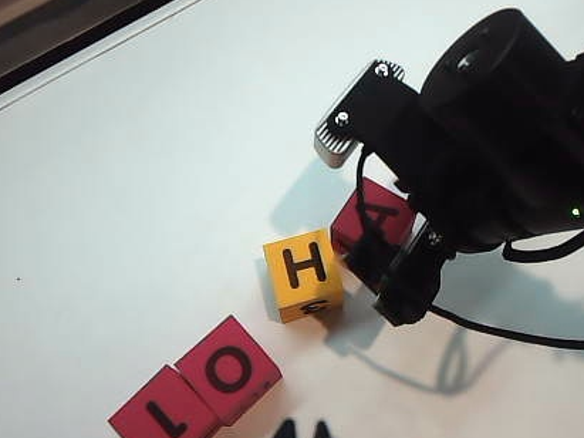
Q: distance between the point at (385, 117) and the point at (471, 23) (cm)?
Roughly 31 centimeters
Estimate the camera's range to the point at (320, 128). (Unit: cm)
Roughly 39 centimeters
Compare the depth of the point at (583, 20) and the point at (466, 123); which is closer to the camera?
The point at (466, 123)
How far is the point at (466, 123) away from the point at (583, 20) (cm)?
Roughly 41 centimeters
